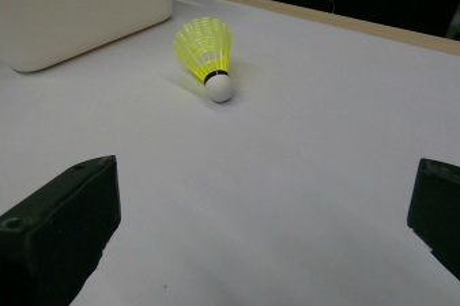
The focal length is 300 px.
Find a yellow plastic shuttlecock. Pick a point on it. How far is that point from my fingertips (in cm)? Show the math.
Where the fingertips would meet: pixel (257, 160), depth: about 11.2 cm
Yellow plastic shuttlecock: pixel (203, 41), depth: about 29.1 cm
Forward = object depth - fingertip depth = 29.1 - 11.2 = 17.9 cm
Right of the fingertips: about -3.9 cm
Down from the fingertips: about -10.6 cm
Distance = sqrt(forward^2 + right^2 + down^2) = sqrt(17.9^2 + (-3.9)^2 + (-10.6)^2) = 21.2 cm
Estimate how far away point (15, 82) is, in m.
0.346
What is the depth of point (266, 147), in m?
0.239
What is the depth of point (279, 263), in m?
0.168
